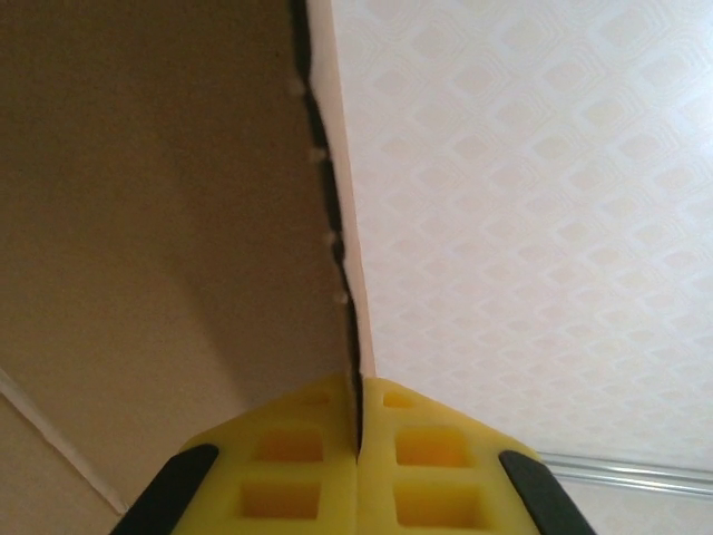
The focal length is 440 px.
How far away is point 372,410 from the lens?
0.076m

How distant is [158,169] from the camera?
3.68 inches

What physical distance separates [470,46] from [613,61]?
110mm

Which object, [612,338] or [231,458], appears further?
[612,338]

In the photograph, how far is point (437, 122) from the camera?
1.311ft

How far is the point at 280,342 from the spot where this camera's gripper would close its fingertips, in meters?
0.032

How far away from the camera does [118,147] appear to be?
0.092m

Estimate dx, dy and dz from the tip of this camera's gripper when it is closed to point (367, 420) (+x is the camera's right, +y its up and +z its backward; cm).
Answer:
(0.1, 0.4, 2.3)

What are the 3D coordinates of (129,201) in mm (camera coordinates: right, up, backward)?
(-52, 15, -100)

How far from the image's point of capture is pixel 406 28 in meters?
0.352

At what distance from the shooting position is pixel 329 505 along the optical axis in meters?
0.053

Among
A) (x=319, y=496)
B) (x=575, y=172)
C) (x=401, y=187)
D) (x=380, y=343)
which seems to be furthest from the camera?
(x=380, y=343)

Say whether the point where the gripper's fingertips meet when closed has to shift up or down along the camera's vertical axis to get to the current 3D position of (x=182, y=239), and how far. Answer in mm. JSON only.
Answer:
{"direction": "up", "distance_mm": 36}

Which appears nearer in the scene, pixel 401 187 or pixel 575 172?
pixel 575 172

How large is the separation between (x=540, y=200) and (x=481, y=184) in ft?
0.198

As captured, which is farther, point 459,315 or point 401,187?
point 459,315

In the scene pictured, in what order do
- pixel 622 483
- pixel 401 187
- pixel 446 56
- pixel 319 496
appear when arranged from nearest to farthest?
pixel 319 496 < pixel 446 56 < pixel 401 187 < pixel 622 483

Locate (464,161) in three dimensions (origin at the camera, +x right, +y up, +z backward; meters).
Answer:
(0.105, 0.101, -0.420)

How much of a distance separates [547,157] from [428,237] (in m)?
0.151

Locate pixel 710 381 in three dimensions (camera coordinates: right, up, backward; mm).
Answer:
(462, -151, -561)

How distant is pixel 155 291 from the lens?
0.382 feet

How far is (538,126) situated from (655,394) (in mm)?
455

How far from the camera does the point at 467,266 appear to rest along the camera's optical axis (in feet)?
1.686

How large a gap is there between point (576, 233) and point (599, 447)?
1.600ft

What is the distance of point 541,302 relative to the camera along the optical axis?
526 mm

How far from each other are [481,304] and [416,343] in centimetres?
13.0

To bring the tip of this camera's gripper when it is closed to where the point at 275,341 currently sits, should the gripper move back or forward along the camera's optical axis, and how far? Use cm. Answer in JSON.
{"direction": "forward", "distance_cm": 2.3}
